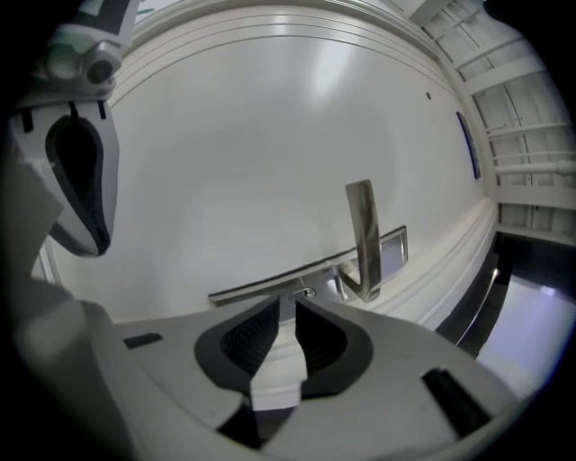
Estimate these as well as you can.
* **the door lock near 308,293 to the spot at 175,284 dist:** 18.3 centimeters
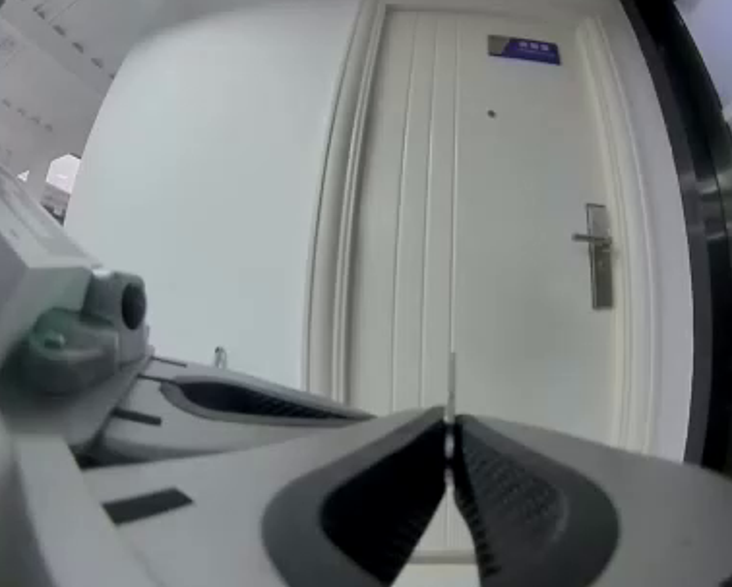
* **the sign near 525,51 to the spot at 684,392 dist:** 132.5 centimeters
